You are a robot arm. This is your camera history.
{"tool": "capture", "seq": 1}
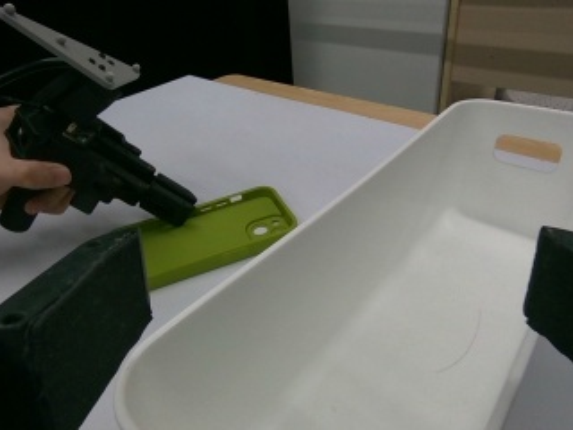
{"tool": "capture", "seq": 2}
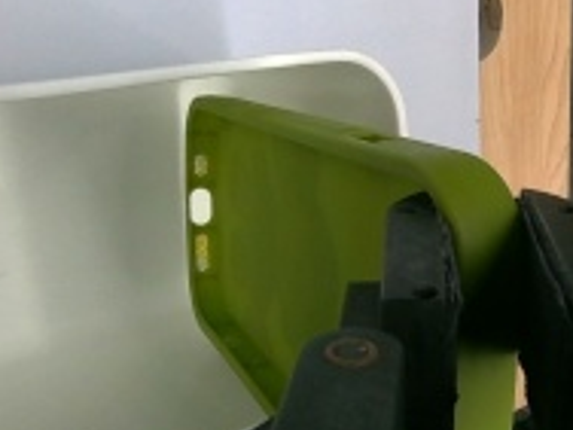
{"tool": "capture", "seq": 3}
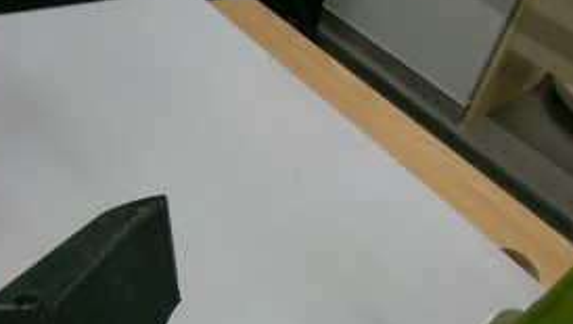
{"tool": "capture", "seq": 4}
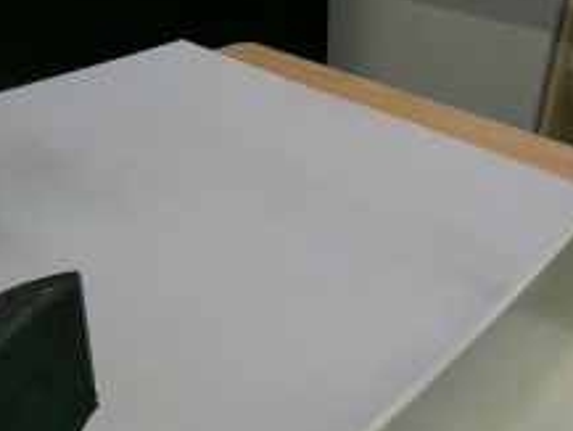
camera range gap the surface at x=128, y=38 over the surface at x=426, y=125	76.8 centimetres
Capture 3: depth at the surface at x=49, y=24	55.1 centimetres
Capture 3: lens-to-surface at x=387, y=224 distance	39.3 centimetres
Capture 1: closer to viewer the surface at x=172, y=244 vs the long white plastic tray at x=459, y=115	the long white plastic tray at x=459, y=115
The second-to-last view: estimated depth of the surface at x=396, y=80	171.7 centimetres
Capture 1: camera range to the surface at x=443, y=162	27.2 centimetres
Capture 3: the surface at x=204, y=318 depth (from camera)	31.3 centimetres
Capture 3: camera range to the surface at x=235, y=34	59.3 centimetres
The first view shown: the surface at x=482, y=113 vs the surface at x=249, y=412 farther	the surface at x=482, y=113
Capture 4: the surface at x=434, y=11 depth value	158.2 centimetres
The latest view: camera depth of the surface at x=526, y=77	147.4 centimetres
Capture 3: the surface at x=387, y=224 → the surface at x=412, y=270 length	4.9 centimetres
